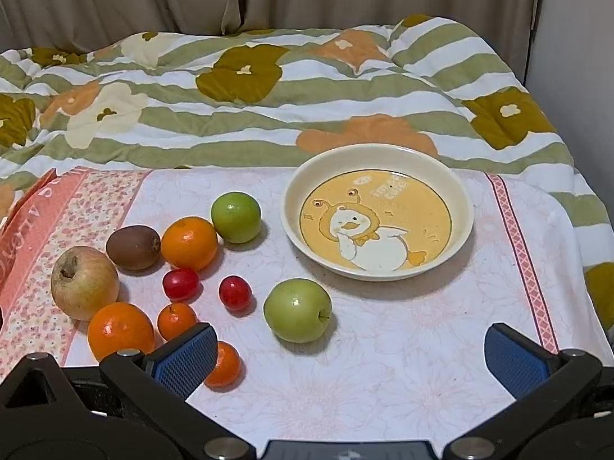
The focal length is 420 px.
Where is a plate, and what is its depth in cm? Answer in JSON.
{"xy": [368, 210], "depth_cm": 45.7}
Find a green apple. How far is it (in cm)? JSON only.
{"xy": [296, 307], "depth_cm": 32.5}
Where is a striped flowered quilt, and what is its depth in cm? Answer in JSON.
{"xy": [274, 96], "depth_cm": 97.0}
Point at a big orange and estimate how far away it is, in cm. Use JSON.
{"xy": [190, 240], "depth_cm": 38.1}
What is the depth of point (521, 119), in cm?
87.5
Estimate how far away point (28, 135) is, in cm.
93.3
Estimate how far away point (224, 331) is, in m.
0.357
